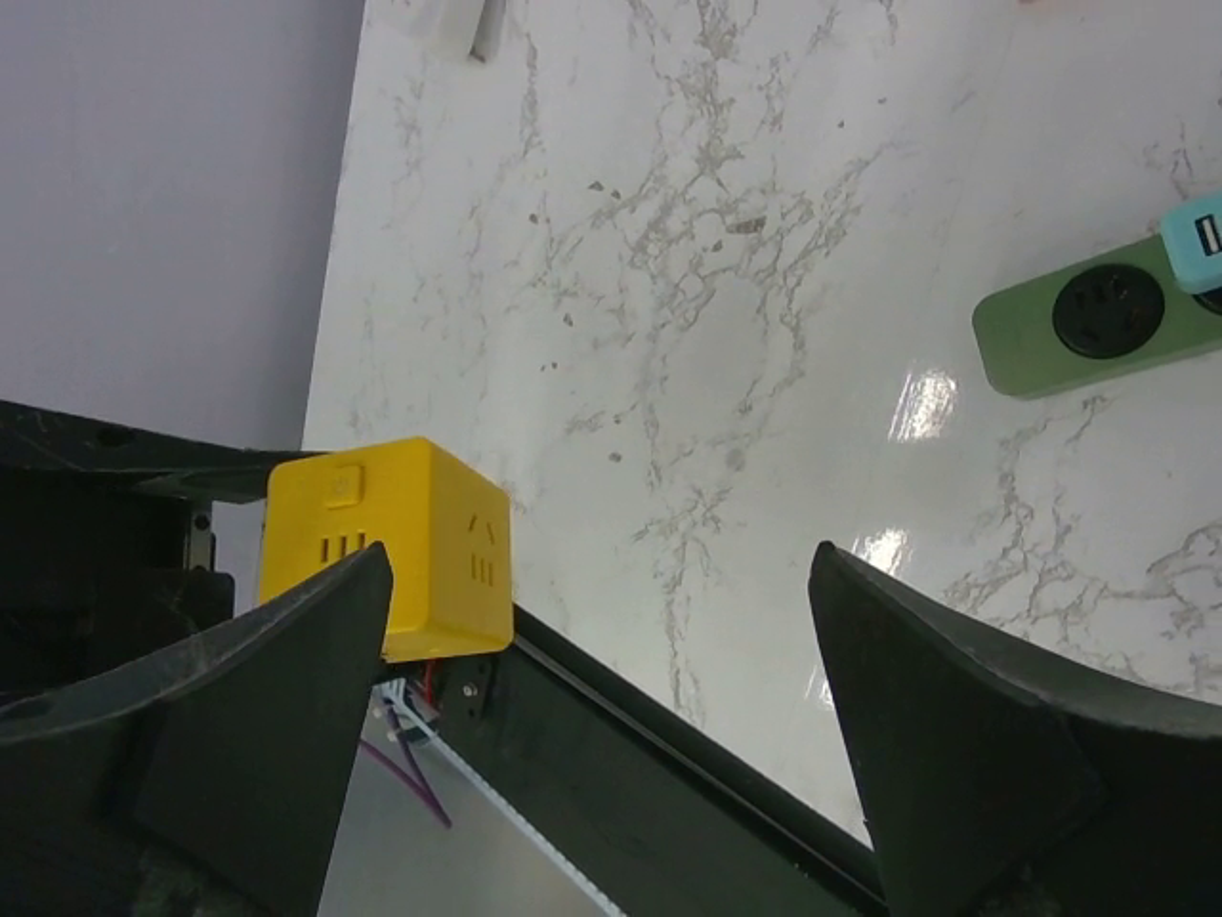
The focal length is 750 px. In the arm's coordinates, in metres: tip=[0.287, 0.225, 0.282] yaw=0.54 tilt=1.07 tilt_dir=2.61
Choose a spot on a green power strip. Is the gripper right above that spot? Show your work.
Green power strip: at (1028, 363)
Where the gripper would land: (980, 508)
Offset right in the image ≈ 0.028 m
Offset up in the image ≈ 0.062 m
Image right, in the arm's axes = (cos(yaw), sin(yaw)) = (cos(0.54), sin(0.54)) = (0.858, 0.514)
Image up, in the arm's axes = (-sin(yaw), cos(yaw)) = (-0.514, 0.858)
Move = offset right × image right + offset up × image up = 0.028 × (0.858, 0.514) + 0.062 × (-0.514, 0.858) = (-0.008, 0.068) m
New position = tip + move = (0.287, 0.225) + (-0.008, 0.068) = (0.279, 0.293) m
Length of the move = √((-0.008)² + 0.068²) = 0.068 m
Lined up (within 0.02 m)? 0.068 ≥ 0.02, so no
